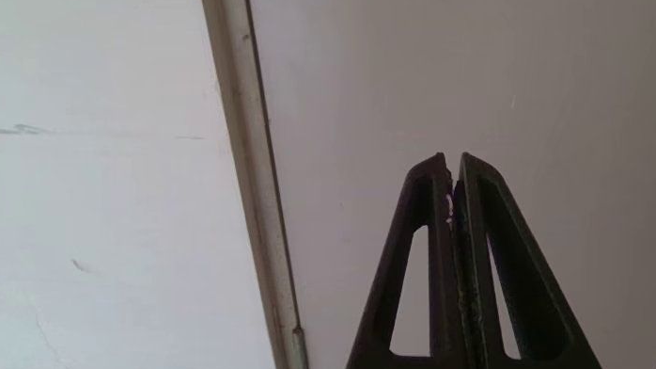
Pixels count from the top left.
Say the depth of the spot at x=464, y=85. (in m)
0.61 meters

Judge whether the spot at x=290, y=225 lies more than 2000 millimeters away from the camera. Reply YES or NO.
NO

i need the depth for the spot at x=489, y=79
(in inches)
24 inches

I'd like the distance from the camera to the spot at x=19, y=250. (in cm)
82 centimeters

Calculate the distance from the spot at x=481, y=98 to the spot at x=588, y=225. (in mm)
209 millimeters

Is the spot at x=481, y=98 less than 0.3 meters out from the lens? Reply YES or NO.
NO

